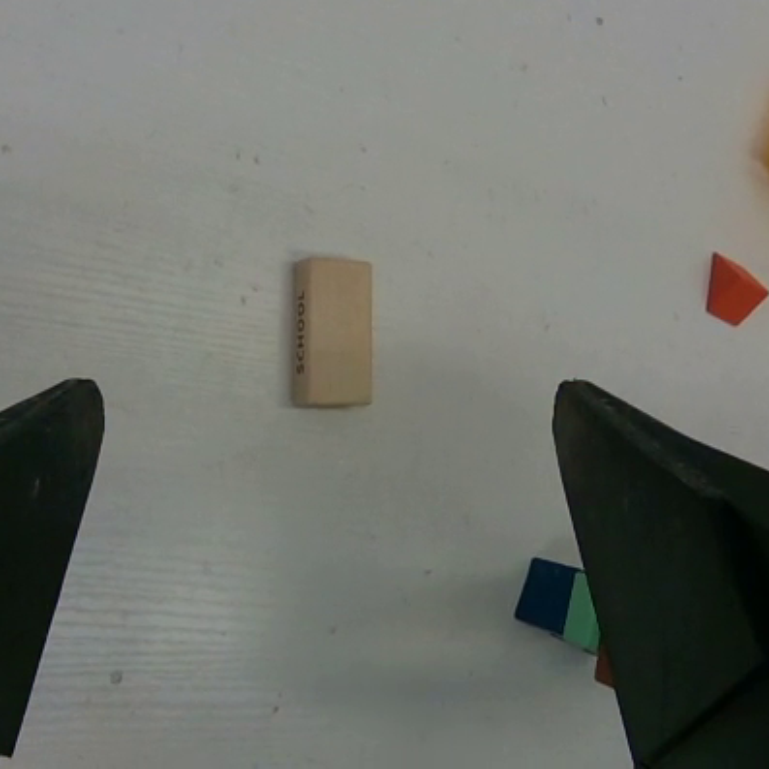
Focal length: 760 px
Input: Which direction, left or right as seen in the image, should the small red block at x=738, y=293 be nudged to get it farther from the green block at x=570, y=634? Return JSON.
Output: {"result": "right"}
Input: Which way would a fan aimed from the green block at x=570, y=634 at the small red block at x=738, y=293 push the air, right or left as seen by the camera? Return JSON.
Output: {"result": "right"}
Input: If the robot must leave behind whichever item appears nearer the top of the photo, which of the green block at x=570, y=634 or the small red block at x=738, y=293 does it take? Return JSON.
Output: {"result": "the green block"}
Input: If a horizontal line sweeps up the photo from its bottom edge, which would it touch first, the small red block at x=738, y=293 or the green block at x=570, y=634? Return JSON.
Output: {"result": "the green block"}
